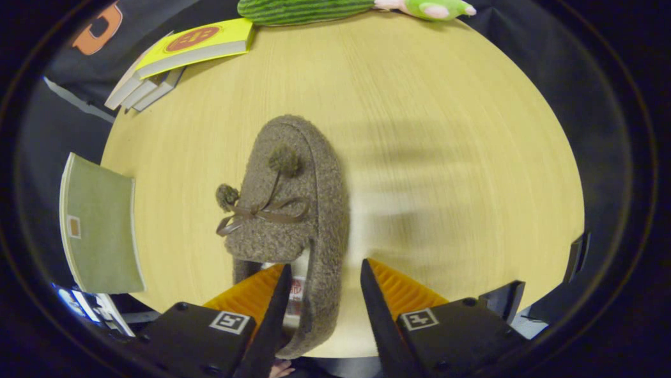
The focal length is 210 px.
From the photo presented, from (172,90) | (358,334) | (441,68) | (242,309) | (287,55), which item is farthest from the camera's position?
(172,90)

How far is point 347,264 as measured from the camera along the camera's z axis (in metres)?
0.176

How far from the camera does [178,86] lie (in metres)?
0.328

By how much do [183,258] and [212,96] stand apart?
0.298m

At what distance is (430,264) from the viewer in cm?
16.2

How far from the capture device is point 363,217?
185 mm

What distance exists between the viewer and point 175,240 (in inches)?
8.79

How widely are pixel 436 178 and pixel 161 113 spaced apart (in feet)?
1.726

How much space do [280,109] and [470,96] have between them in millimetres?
235

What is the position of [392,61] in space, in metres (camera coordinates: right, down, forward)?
(0.079, -0.195, 0.223)

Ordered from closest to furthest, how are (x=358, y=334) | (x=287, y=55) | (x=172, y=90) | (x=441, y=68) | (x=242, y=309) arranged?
1. (x=242, y=309)
2. (x=358, y=334)
3. (x=441, y=68)
4. (x=287, y=55)
5. (x=172, y=90)

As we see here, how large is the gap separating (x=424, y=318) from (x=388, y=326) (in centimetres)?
1.6

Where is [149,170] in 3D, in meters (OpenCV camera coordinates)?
(-0.344, -0.038, 0.275)

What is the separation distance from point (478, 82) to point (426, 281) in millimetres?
276

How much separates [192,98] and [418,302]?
1.507ft

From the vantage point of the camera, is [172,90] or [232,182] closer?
[232,182]

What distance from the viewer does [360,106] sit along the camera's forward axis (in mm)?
214

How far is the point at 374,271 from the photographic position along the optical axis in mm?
128

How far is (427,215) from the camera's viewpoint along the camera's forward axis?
0.174 m

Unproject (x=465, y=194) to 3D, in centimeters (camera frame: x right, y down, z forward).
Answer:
(12.2, 0.6, 17.0)

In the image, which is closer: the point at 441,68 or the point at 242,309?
the point at 242,309

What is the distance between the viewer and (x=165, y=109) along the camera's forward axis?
1.033 feet

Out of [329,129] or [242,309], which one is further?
[329,129]
